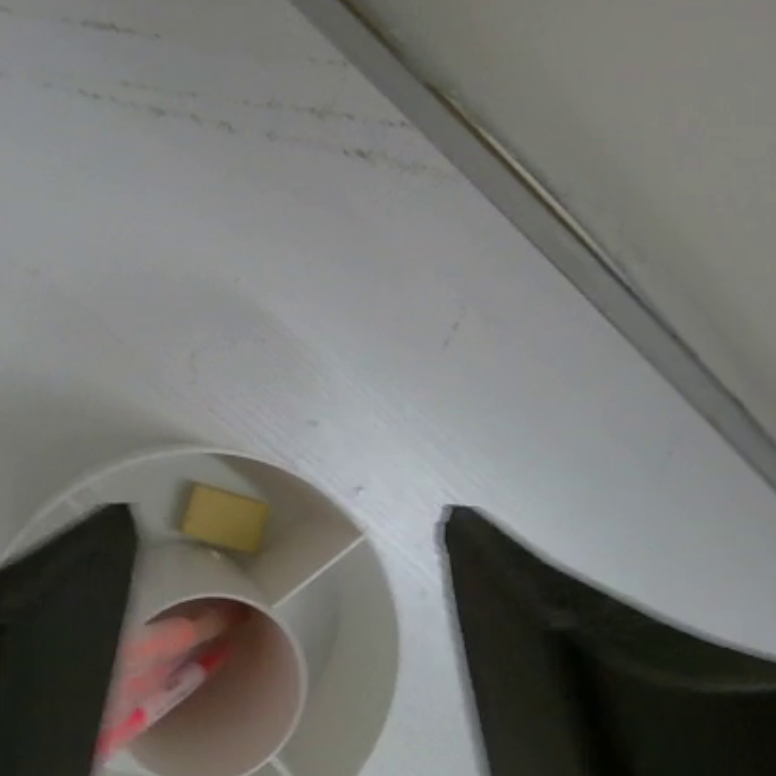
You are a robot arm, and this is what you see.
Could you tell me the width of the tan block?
Around 23 millimeters.
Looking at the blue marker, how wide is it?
I'd need a view that shows the blue marker, and this one doesn't.
